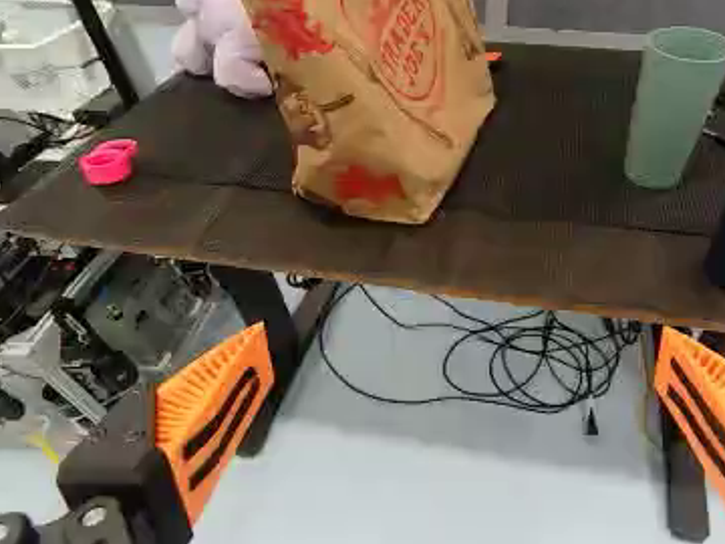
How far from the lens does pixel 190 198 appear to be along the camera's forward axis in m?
0.659

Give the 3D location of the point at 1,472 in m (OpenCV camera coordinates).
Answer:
(-0.763, 0.430, 1.230)

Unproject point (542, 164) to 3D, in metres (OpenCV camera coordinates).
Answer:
(0.244, -0.145, 0.611)

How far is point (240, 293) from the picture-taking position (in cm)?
99.2

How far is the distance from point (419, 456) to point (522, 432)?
23.2 cm

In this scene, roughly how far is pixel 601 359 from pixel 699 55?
0.822 metres

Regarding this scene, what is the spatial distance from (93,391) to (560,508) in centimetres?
92.2

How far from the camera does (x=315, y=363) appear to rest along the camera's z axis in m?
1.274

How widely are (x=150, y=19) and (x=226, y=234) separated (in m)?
0.834

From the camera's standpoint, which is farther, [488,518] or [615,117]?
[488,518]

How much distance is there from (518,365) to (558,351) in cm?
11.2

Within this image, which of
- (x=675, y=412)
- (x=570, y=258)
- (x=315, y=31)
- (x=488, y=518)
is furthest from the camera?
(x=488, y=518)

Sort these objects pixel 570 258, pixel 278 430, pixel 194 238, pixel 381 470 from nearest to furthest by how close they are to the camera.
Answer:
pixel 570 258 → pixel 194 238 → pixel 381 470 → pixel 278 430

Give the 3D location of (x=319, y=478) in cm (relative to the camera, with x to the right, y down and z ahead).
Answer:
(-8.1, 43.3, 107.2)

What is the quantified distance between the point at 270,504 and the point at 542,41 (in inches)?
42.60

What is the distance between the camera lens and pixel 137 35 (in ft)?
3.971

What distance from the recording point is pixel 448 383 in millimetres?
1157

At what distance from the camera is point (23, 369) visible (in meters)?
0.866

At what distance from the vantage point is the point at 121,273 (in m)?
1.047

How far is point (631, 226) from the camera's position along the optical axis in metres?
0.506

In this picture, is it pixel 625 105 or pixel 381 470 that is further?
pixel 381 470

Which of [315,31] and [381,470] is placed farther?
[381,470]

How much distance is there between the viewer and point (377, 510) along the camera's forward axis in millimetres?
1000
